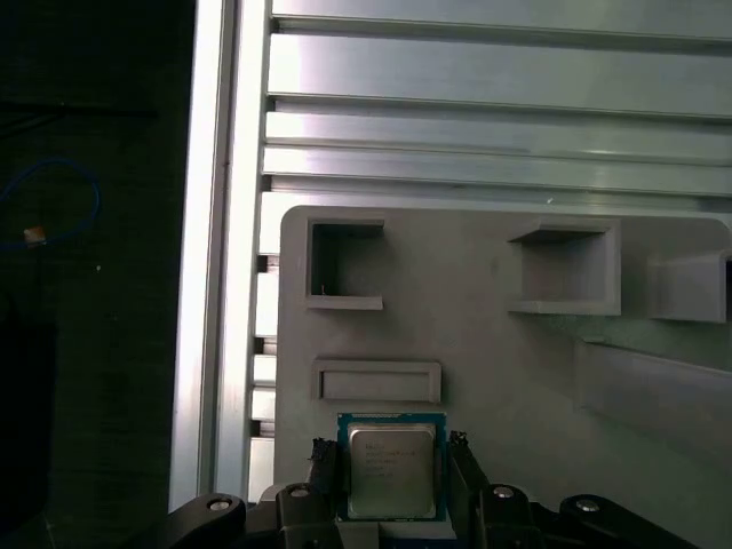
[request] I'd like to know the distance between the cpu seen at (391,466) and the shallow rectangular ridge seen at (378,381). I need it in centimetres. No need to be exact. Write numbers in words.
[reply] six centimetres
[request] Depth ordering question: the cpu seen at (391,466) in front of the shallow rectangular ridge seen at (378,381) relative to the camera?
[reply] yes
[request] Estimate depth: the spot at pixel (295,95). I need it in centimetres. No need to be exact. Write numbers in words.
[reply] twenty-three centimetres
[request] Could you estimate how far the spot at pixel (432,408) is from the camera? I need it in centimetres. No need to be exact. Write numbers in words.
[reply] twenty-one centimetres
